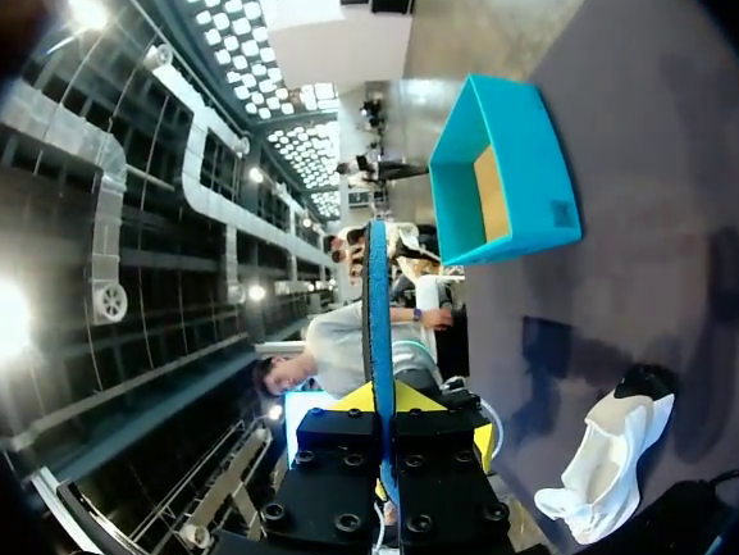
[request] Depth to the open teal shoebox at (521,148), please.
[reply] 1.1 feet
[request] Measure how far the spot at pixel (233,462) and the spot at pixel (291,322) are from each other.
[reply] 13.6 feet
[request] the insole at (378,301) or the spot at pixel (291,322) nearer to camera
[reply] The insole at (378,301)
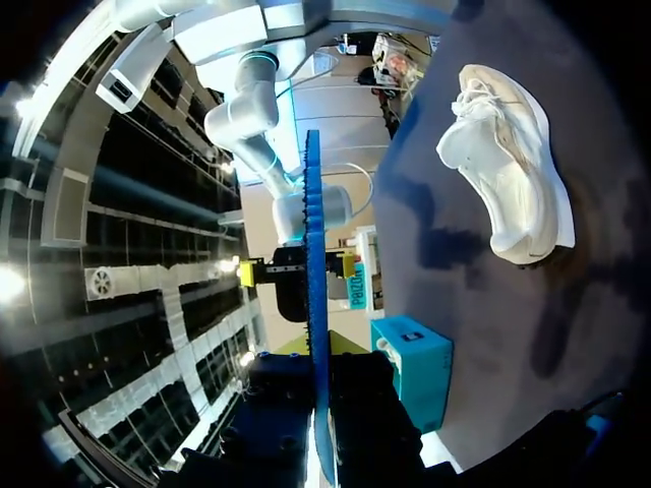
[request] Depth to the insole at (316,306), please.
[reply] 0.3 feet
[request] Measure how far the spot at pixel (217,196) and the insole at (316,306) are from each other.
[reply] 20.7 feet
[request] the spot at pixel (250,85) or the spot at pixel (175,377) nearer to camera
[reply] The spot at pixel (250,85)
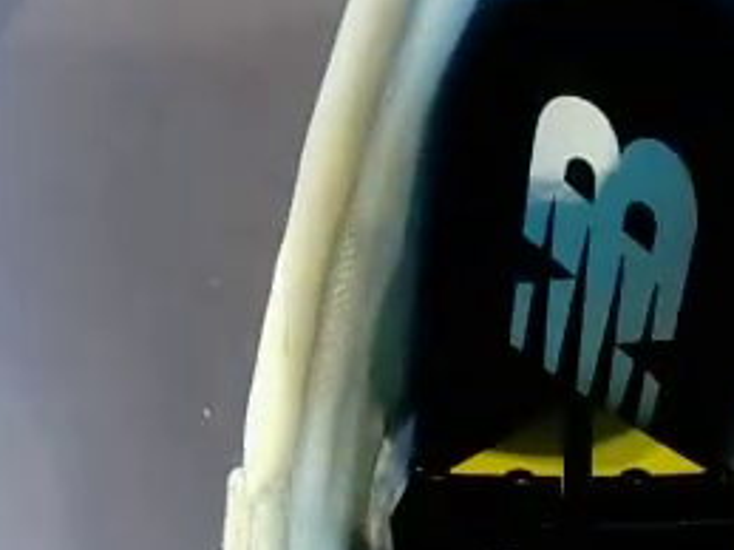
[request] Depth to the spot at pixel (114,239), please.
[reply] 0.6 feet
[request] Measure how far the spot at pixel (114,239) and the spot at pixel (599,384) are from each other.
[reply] 0.5 feet
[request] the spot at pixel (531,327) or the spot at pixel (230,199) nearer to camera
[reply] The spot at pixel (531,327)
